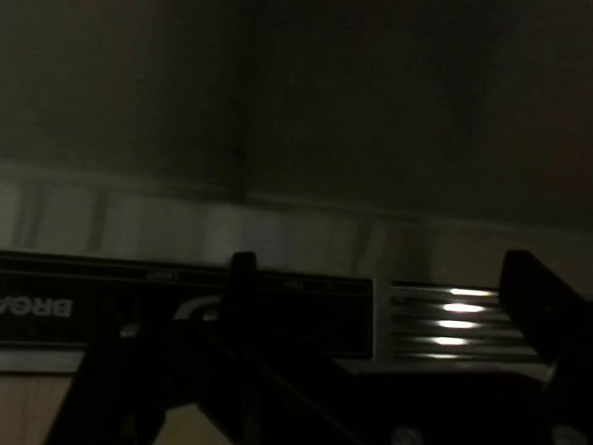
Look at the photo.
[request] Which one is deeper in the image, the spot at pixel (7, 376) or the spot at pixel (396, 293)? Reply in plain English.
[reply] Measured from the camera, the farther of the spot at pixel (396, 293) and the spot at pixel (7, 376) is the spot at pixel (396, 293).
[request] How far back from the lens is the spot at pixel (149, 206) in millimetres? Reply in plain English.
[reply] The camera depth at the spot at pixel (149, 206) is 158 mm.
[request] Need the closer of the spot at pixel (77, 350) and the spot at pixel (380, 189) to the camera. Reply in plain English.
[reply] Of the spot at pixel (380, 189) and the spot at pixel (77, 350), the one nearer the lens is the spot at pixel (77, 350).
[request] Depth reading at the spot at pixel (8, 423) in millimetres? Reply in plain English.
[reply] Seen from the camera, the spot at pixel (8, 423) lies at a depth of 138 mm.
